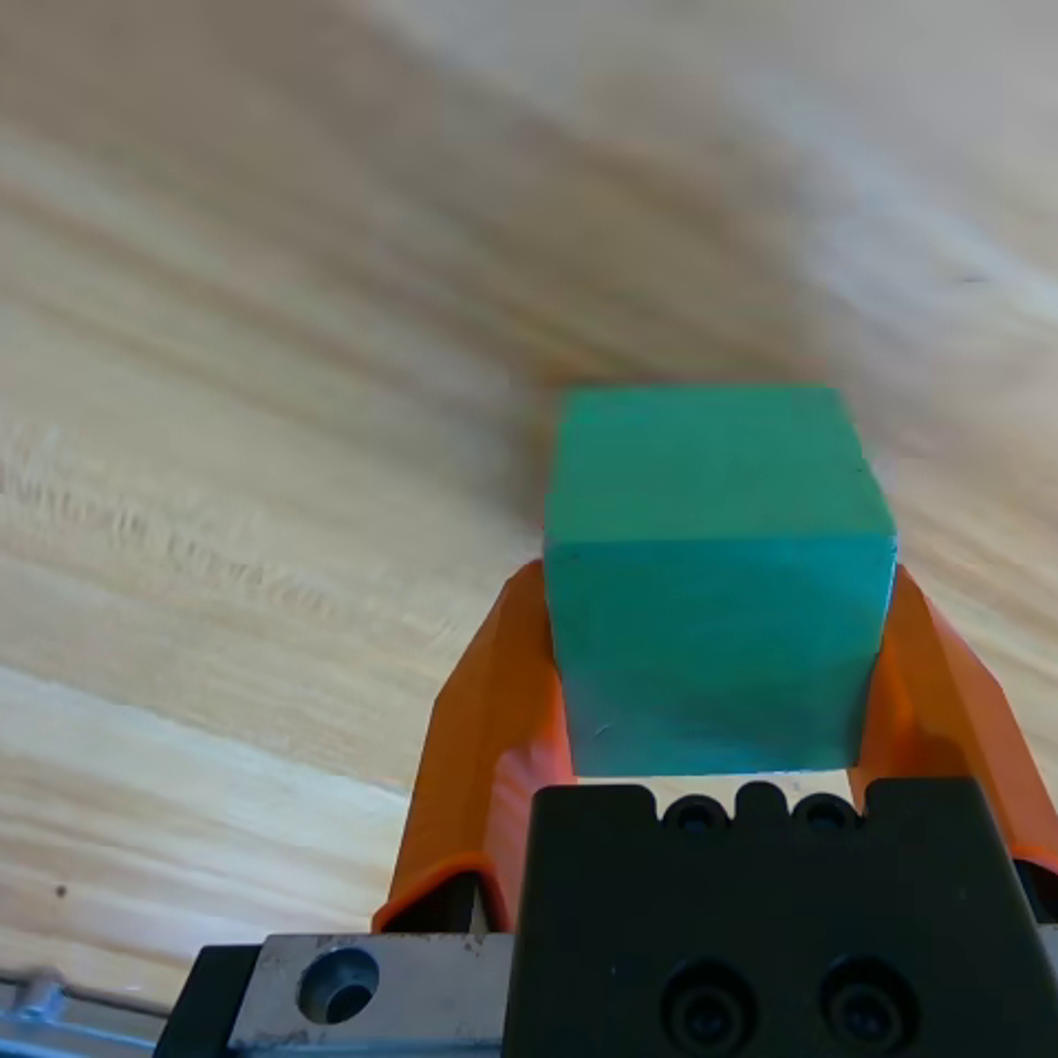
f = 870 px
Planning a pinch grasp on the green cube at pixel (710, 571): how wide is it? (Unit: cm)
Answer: ~4.1 cm
